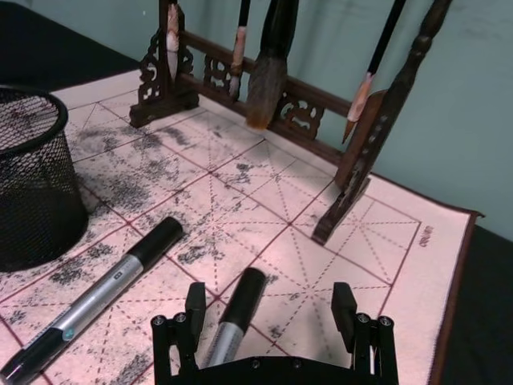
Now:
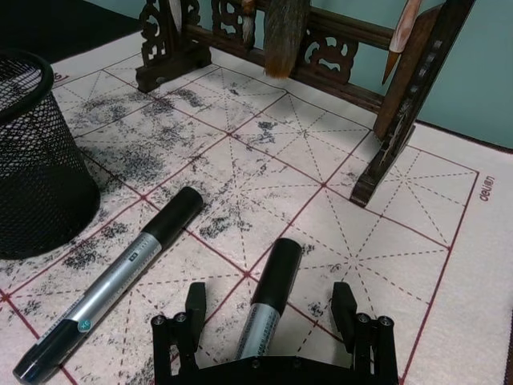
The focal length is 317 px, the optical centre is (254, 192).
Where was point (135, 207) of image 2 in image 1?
[120, 231]
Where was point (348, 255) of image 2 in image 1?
[306, 286]
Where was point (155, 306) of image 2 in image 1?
[133, 322]
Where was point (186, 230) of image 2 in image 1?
[165, 255]
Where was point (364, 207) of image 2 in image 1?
[323, 245]
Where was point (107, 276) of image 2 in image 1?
[92, 291]
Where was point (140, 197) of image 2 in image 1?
[126, 223]
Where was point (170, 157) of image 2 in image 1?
[155, 189]
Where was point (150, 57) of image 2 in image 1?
[144, 97]
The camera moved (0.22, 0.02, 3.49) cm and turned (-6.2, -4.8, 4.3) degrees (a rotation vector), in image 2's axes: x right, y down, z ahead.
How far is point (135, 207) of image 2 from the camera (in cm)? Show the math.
In image 1: (120, 231)
Lens distortion: small
Corrected for the turn = (120, 231) rotated by (6.2, 4.8, -4.3) degrees = (153, 204)
Shift in x = 153 - 135 = 18 px
Pixels from centre = 153 - 254 = -101 px
Depth = (focal length * move right - pixels from centre * move ahead) / shift = (317 * 0.22 - (-101) * 3.49) / 18 = (69.74 - (-352.49)) / 18 = 422.23 / 18 = 23.5 cm
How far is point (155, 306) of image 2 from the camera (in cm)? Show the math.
In image 1: (133, 322)
Lens distortion: small
Corrected for the turn = (133, 322) rotated by (6.2, 4.8, -4.3) degrees = (175, 288)
Shift in x = 175 - 155 = 20 px
Pixels from centre = 175 - 254 = -79 px
Depth = (focal length * move right - pixels from centre * move ahead) / shift = (317 * 0.22 - (-79) * 3.49) / 20 = (69.74 - (-275.71)) / 20 = 345.45 / 20 = 17.3 cm
